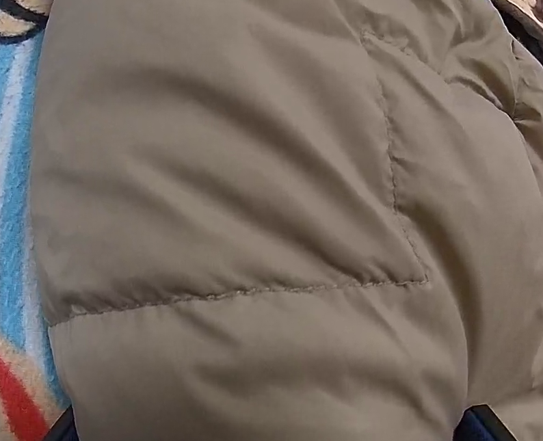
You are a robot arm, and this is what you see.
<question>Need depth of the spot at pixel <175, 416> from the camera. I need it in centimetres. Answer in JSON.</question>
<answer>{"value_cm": 7.1}</answer>
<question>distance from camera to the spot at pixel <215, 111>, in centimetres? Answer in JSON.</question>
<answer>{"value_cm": 8.1}</answer>
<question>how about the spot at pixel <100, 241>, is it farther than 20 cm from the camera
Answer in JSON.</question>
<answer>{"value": false}</answer>
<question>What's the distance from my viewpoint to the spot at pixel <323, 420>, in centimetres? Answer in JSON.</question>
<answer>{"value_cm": 7.1}</answer>
